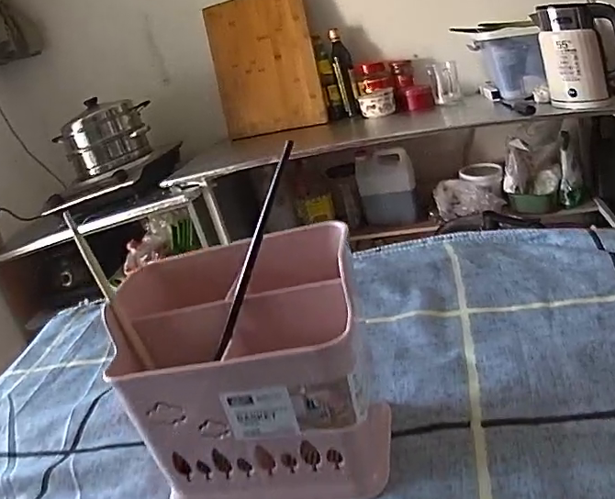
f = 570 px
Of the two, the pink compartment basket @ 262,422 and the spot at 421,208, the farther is the spot at 421,208.
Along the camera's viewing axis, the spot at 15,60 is 6 feet out.
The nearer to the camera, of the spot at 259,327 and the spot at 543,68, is the spot at 259,327.
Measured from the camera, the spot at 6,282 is 5 feet away.
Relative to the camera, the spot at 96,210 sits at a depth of 5 feet.
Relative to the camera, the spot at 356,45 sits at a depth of 5 feet.
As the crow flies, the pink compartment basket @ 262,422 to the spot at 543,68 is 4 feet.
